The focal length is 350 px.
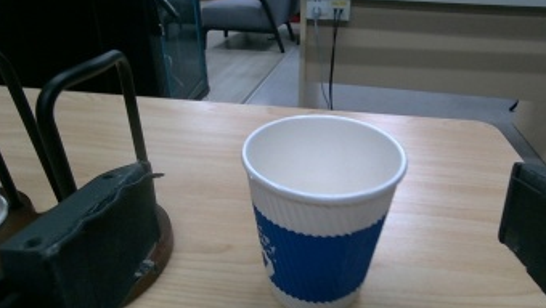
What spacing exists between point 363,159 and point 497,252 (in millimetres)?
123

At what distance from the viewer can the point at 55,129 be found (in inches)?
5.98

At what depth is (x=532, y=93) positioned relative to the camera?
4.416ft

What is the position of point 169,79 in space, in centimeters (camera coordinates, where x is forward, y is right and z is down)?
(170.0, -48.9, -35.5)

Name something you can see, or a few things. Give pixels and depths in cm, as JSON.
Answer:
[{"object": "cup", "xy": [325, 209], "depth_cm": 14.0}]

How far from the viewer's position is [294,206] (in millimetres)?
143

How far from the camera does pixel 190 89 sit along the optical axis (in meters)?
1.99

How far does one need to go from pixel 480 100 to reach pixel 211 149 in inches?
93.30

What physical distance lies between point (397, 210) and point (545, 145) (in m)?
1.75

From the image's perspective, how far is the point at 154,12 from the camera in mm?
1456

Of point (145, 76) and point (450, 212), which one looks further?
point (145, 76)

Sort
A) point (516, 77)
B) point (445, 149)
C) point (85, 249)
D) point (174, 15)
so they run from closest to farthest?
point (85, 249) < point (445, 149) < point (516, 77) < point (174, 15)

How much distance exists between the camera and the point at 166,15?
159.8cm

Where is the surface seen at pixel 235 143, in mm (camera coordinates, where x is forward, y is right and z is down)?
(368, -38, -11)

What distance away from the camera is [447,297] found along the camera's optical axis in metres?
0.20

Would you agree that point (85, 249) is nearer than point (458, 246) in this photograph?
Yes

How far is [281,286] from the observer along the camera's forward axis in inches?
7.30
